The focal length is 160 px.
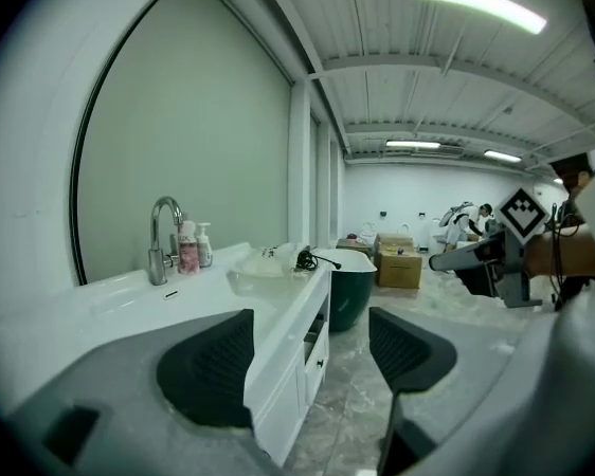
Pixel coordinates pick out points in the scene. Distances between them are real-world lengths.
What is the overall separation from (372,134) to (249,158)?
10.167 feet

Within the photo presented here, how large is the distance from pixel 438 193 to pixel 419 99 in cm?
282.5

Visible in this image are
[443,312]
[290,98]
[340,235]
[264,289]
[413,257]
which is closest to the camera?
[264,289]

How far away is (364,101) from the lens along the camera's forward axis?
78.60 inches

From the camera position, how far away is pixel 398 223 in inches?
153.08

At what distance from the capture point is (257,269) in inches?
23.51

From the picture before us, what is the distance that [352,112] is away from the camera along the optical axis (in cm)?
238.9

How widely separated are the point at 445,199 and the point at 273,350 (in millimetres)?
5282

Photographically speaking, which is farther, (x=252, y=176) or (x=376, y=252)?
(x=376, y=252)

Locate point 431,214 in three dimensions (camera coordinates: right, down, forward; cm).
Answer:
(368.4, -65.1, 352.3)

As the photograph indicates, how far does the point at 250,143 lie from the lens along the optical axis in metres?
1.020

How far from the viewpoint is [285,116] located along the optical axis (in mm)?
1420

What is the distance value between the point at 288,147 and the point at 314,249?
152.3 cm

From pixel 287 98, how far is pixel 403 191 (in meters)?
3.845

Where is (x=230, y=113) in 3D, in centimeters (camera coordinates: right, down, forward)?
(-43.0, -76.0, 80.5)

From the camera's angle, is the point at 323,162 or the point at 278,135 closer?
the point at 278,135

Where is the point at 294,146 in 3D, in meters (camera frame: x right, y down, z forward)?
(-0.041, -0.958, 1.533)

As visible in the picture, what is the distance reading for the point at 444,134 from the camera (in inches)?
82.83

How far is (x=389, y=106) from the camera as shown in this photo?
1995mm

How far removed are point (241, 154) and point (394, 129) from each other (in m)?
3.216

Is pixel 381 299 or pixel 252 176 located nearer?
pixel 252 176

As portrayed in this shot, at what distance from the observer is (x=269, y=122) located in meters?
1.188

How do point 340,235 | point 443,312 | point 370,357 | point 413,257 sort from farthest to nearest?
point 340,235
point 413,257
point 443,312
point 370,357
